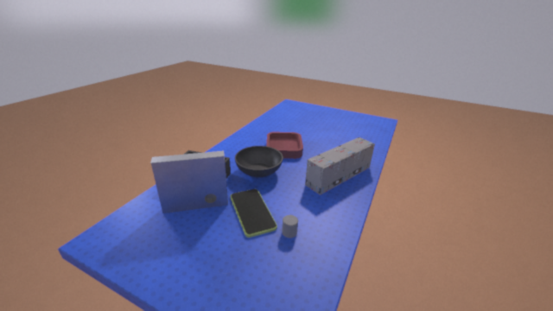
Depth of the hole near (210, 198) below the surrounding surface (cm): 1.7 cm
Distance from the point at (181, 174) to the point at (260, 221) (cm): 19.2 cm
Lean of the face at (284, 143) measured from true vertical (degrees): 90 deg
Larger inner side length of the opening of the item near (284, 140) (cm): 11.1 cm
